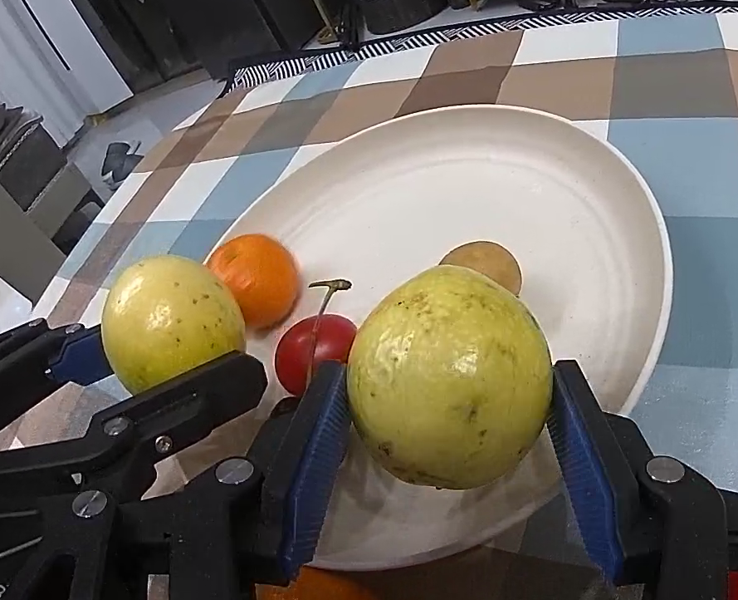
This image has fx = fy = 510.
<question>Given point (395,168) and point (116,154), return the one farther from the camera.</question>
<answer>point (116,154)</answer>
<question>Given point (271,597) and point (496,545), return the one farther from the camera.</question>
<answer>point (496,545)</answer>
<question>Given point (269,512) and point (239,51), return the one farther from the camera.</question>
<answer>point (239,51)</answer>
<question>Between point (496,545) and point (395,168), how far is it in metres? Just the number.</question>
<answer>0.202</answer>
